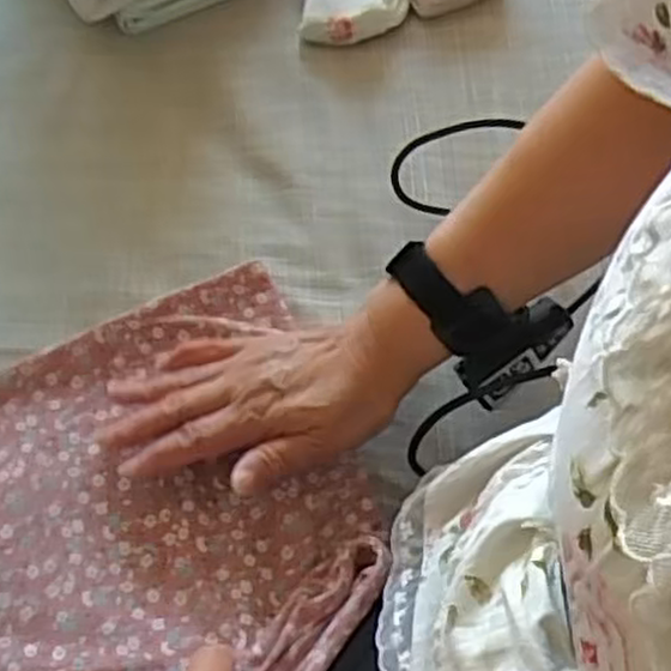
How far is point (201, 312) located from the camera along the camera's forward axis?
56.2cm

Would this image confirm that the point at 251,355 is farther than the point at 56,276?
No

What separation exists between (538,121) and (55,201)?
34.9cm

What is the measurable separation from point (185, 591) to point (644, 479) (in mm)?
340

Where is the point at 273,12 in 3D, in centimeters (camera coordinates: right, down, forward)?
(-4.9, -25.1, 71.0)

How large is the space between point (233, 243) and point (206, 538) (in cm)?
20.3

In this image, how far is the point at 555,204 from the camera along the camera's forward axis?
43.6cm

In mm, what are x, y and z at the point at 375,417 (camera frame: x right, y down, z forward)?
(22, 46, 481)

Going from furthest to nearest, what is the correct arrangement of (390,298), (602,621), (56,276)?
1. (56,276)
2. (390,298)
3. (602,621)

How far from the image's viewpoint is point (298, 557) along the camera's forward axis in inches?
19.46

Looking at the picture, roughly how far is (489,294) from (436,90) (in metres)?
0.25

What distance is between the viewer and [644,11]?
0.32 metres

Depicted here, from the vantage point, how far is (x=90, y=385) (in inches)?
21.28

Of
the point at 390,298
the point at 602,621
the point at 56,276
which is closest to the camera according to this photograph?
the point at 602,621

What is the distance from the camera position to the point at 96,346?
21.52 inches

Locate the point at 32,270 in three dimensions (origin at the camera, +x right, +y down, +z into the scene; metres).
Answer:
(-0.202, -0.042, 0.592)

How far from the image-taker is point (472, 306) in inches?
18.25

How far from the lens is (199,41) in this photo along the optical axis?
2.318ft

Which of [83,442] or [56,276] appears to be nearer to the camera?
[83,442]

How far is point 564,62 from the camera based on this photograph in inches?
26.15

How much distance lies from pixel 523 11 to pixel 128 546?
1.627ft

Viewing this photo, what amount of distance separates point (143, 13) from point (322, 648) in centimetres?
51.4

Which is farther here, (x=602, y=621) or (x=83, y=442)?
(x=83, y=442)
